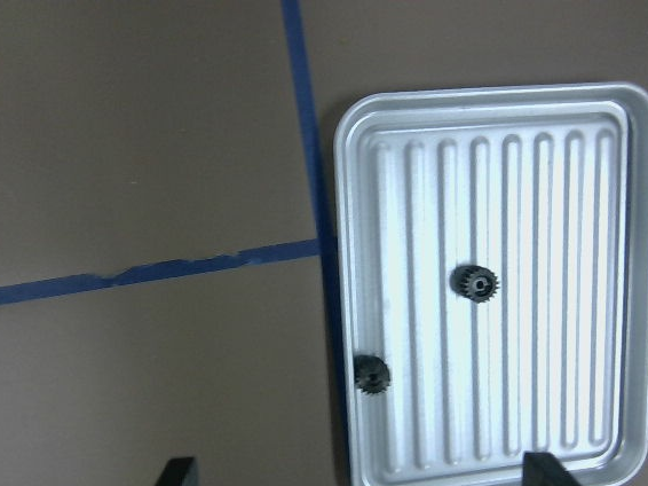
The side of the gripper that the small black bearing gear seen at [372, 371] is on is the right.
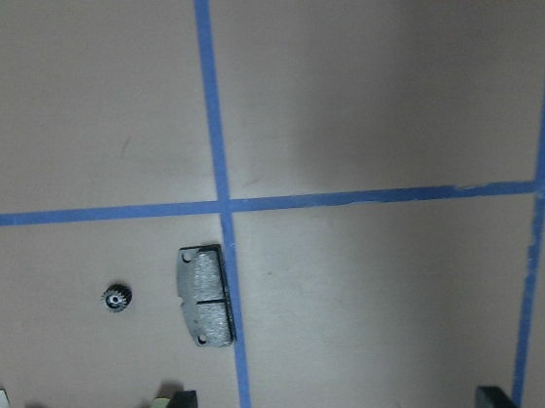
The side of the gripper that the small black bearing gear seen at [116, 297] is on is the left.
